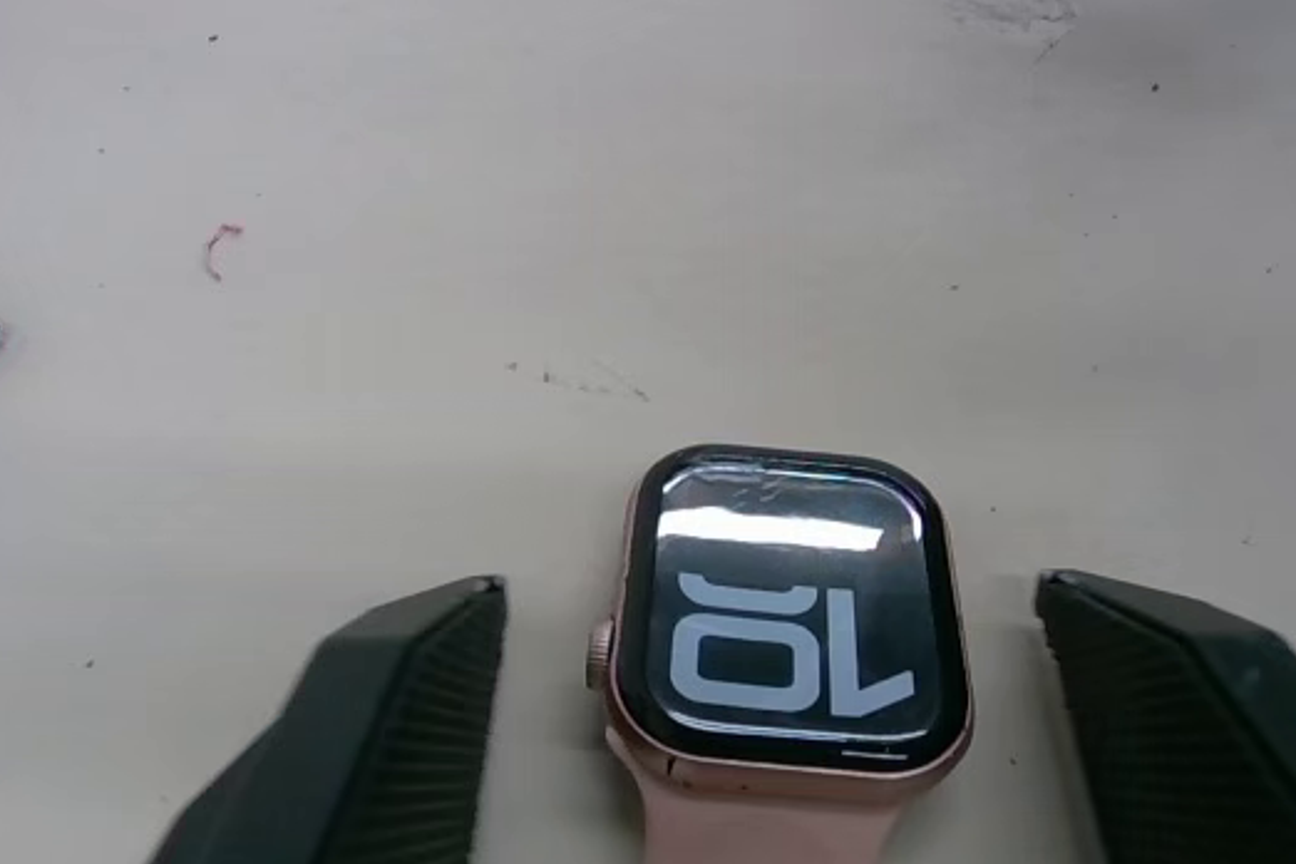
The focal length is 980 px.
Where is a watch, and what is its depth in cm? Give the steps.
Position in the image: (778, 661)
Edges: (634, 775), (942, 775)
Apparent span = 942 - 634 = 308 px
Real span ~ 3.0 cm
Distance = focal length * real span / apparent span = 980 * 3.0 / 308 = 9.5 cm
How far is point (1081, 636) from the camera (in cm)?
8.7
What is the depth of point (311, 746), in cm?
6.4
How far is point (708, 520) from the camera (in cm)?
10.4
